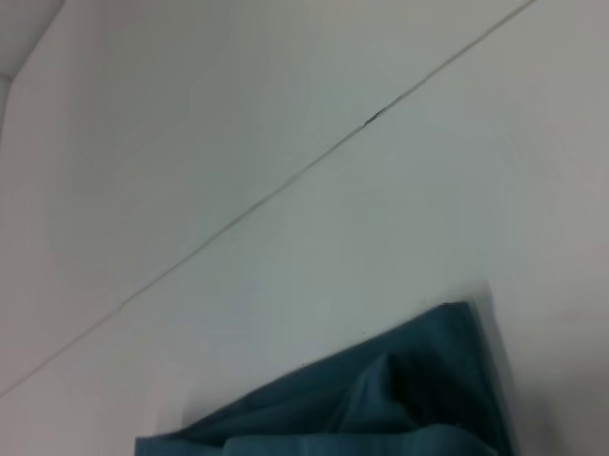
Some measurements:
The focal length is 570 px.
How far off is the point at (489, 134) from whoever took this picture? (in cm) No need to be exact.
The scene depth at the point at (489, 134) is 27 cm.
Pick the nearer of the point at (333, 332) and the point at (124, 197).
Comparing how far the point at (333, 332) and the point at (124, 197) are from the camera, the nearer is the point at (333, 332).
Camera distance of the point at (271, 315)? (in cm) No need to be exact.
The point at (271, 315) appears at a camera distance of 35 cm.
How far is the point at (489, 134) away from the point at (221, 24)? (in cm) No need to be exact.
A string stretched from the point at (489, 134) to the point at (221, 24) would measure 33 cm.
